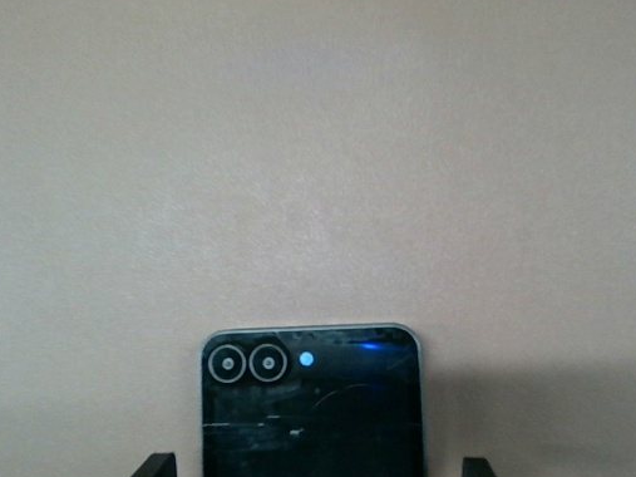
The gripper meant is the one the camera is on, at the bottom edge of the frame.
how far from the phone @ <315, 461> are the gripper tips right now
Approx. 14 mm.
